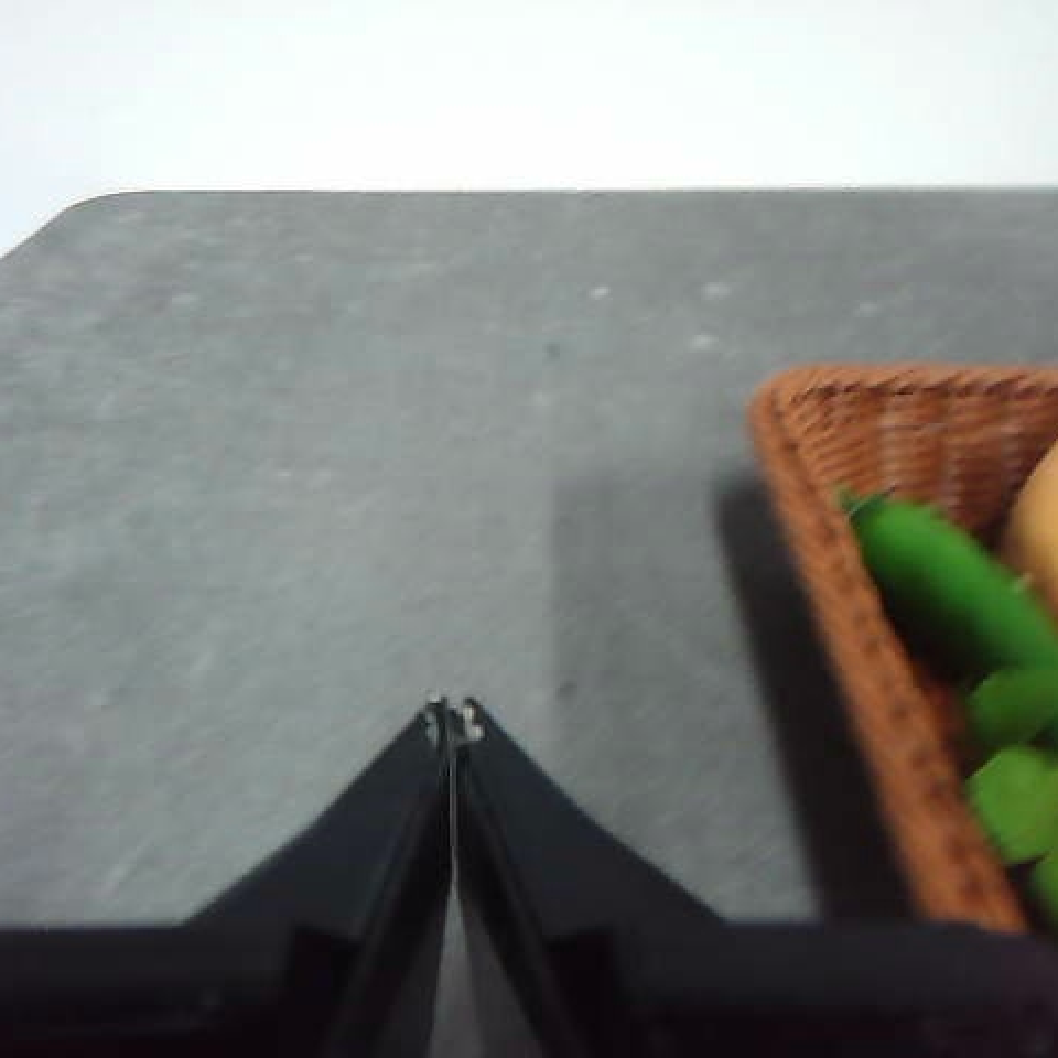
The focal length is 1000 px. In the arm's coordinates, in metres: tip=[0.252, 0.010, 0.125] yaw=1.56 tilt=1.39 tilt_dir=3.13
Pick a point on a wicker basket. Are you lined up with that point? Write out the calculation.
Wicker basket: pixel (953, 439)
Going straight down, the gripper lands: below the picture
Gap right in the picture ~ 0.170 m
Gap up in the picture ~ 0.209 m
Picture right, in the arm's axes = (cos(yaw), sin(yaw)) = (cos(1.56), sin(1.56)) = (0.011, 1.000)
Picture up, in the arm's axes = (-sin(yaw), cos(yaw)) = (-1.000, 0.011)
Move = gap right * picture right + gap up * picture up = 0.170 * (0.011, 1.000) + 0.209 * (-1.000, 0.011) = (-0.207, 0.172) m
Target = tip + move = (0.252, 0.010) + (-0.207, 0.172) = (0.045, 0.182) m
Distance to move = sqrt((-0.207)**2 + 0.172**2) = 0.269 m
Lined up (within 0.02 m)? 0.269 >= 0.02, so no
